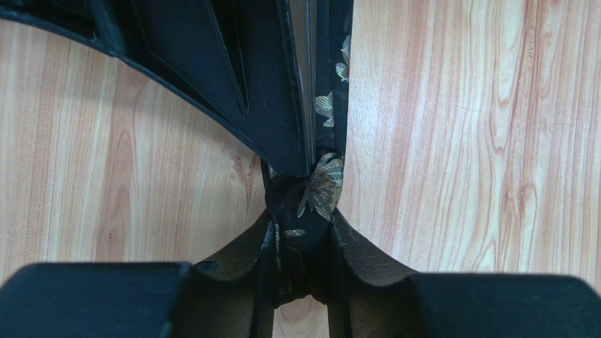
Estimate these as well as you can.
how far away is the surface at column 516, row 75 from the surface at column 561, row 171
Round it.
~6 centimeters

What's farther from the viewpoint: the surface at column 326, row 166 or the surface at column 476, row 30?
the surface at column 476, row 30

Estimate depth: the surface at column 329, row 314. Round it.
~12 centimeters

how far apart the surface at column 412, row 39 and the surface at column 326, row 166
Round it.
~9 centimeters

In the actual world, the surface at column 329, row 314 is how far from the surface at column 457, row 54? Round it.
~14 centimeters

At what distance from the camera does the surface at column 561, row 171 appear? Round it.
~16 centimeters

Please tell me the depth of the surface at column 516, row 75 as seen from the camera. Round it.
~16 centimeters

Find the distance between the surface at column 457, row 54 and the camera. Round it.
~16 centimeters

